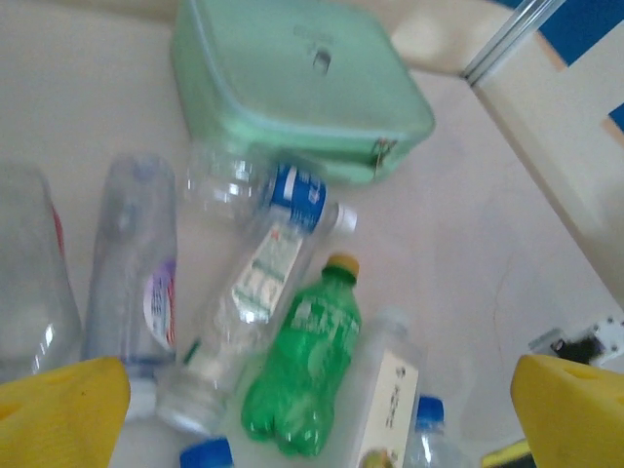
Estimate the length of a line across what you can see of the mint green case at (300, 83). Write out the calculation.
Physical span ≈ 30.0 cm
Edge pixels: (170, 51), (434, 117)
Span in pixels = √((434 − 170)² + (117 − 51)²) = 272 px
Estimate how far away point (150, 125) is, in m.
0.37
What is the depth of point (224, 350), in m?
0.25
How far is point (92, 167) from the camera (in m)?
0.32
